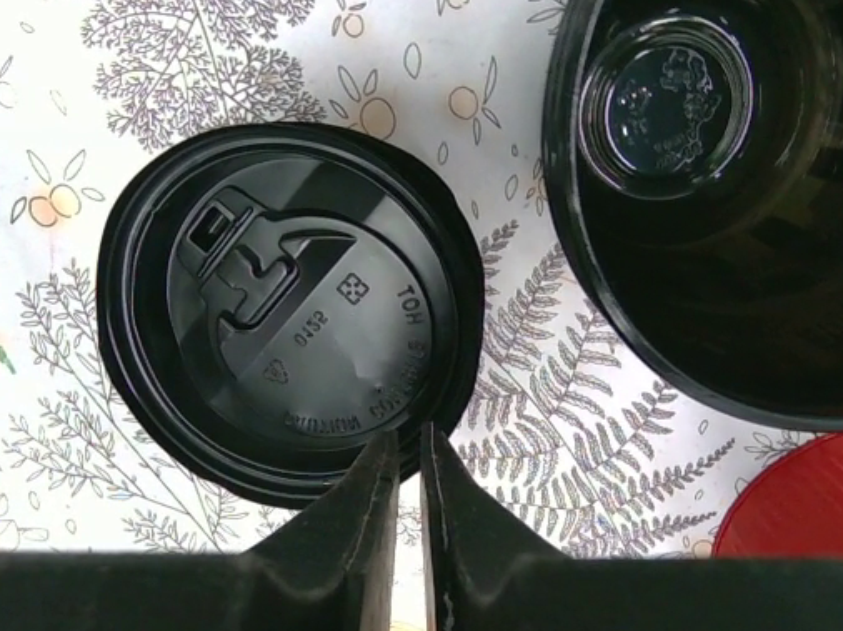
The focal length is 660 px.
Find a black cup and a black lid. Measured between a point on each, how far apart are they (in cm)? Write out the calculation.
Black cup: pixel (745, 110), depth: about 16.7 cm
Black lid: pixel (290, 282), depth: about 15.9 cm
Difference in the image plane: about 12.4 cm
Depth difference = 16.7 - 15.9 = 0.8 cm
Distance = sqrt(difference in the image plane^2 + depth difference^2) = sqrt(12.4^2 + 0.8^2) = 12.4 cm
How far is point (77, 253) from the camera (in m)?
0.198
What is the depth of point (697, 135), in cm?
17.1
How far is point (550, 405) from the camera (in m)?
0.212
